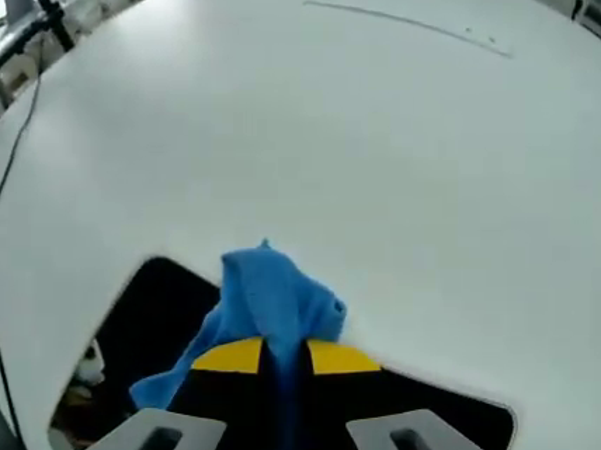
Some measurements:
Prompt: Am I right that pixel (211,73) is closer to the camera than pixel (409,17), or not? Yes or no?
Response: yes

Prompt: Along the viewing direction, how far away is pixel (471,366) (cm)? A rough figure will do. Leave out the unit.
Response: 12

Prompt: Camera-to-pixel (62,161) range (cm)? A rough figure will do. Leave out the unit.
Response: 21

Prompt: What distance is pixel (461,257) from the camera at (cm)? A rough figure will do. Leave out the unit.
Response: 15

